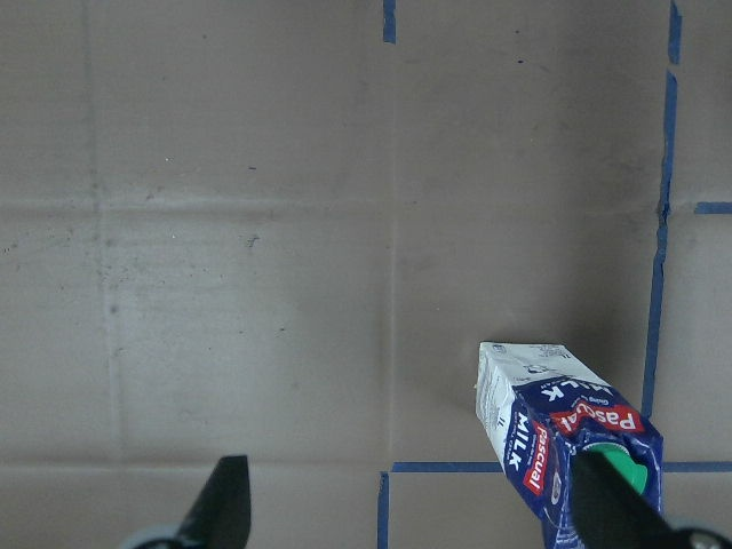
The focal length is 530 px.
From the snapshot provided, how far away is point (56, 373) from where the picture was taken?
1.554 feet

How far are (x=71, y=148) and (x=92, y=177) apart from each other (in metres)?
0.03

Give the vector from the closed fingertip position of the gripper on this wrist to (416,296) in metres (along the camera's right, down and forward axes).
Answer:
(0.028, -0.037, 0.307)

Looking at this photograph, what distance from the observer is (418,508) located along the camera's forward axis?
494 millimetres

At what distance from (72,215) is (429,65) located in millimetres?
330

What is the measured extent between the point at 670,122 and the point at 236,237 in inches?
15.10

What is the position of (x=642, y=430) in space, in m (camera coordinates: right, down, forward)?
(0.156, 0.092, 0.305)

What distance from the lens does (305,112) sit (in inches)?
17.48

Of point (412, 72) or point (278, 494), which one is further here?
point (278, 494)

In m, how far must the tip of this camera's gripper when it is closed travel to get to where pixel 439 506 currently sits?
0.37

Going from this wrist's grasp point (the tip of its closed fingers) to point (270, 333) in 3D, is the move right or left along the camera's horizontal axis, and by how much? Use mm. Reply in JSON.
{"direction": "left", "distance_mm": 102}

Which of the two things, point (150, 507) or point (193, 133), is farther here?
point (150, 507)

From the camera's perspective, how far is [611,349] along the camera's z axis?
47.4cm

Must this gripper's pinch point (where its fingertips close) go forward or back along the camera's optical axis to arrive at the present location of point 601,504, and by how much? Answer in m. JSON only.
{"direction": "back", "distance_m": 0.033}

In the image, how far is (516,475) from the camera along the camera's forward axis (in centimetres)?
35.6

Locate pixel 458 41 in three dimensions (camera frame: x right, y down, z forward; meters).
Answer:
(0.070, -0.190, 0.437)

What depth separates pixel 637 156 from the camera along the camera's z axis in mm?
450

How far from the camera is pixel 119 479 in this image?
488mm

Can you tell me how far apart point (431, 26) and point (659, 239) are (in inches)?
10.53

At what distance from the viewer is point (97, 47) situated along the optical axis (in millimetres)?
435

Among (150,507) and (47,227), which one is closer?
(47,227)

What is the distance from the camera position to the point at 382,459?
487mm

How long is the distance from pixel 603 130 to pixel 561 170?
0.05m

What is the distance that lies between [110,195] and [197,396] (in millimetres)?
192

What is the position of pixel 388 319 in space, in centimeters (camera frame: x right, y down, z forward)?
(1.4, 4.3, 46.9)
